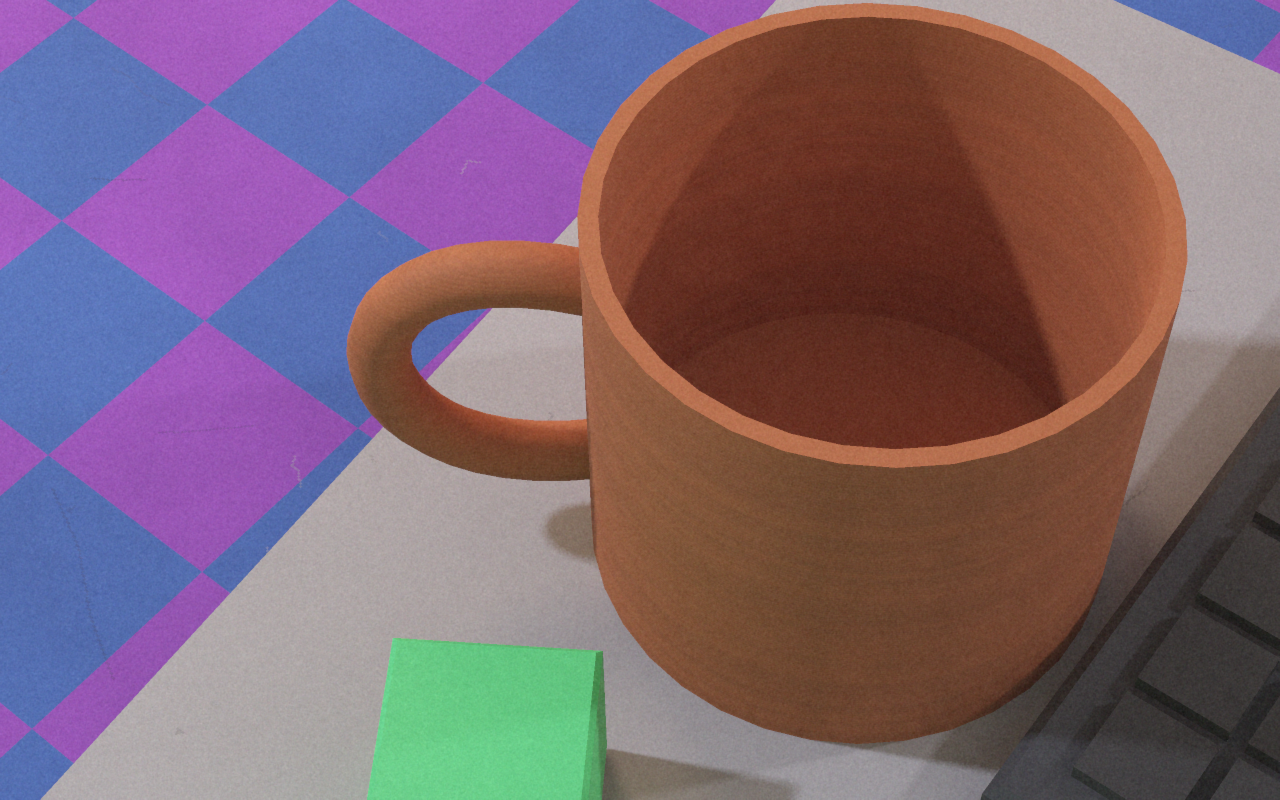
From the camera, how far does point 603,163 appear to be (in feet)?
1.125

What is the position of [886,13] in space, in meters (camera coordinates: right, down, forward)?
(0.038, -0.059, 0.361)

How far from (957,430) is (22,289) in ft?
0.562

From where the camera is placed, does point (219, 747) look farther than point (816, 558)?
Yes

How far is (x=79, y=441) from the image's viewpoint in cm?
41.0

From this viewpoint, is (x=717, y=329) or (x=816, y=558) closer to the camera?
(x=816, y=558)

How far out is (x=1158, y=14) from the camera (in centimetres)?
46.9

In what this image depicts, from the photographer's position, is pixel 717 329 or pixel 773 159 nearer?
pixel 773 159

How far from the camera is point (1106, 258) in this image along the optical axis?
1.200ft

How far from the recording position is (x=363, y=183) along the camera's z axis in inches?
17.50

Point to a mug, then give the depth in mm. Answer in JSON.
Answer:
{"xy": [840, 310], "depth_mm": 419}

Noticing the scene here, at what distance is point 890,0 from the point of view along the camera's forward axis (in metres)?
0.471

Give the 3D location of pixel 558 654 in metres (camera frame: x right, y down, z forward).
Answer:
(-0.012, 0.038, 0.347)

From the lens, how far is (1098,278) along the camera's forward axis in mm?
371

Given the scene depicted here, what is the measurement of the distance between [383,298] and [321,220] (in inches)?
3.71

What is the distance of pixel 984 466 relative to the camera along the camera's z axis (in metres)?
0.313

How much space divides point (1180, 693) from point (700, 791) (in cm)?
7.5
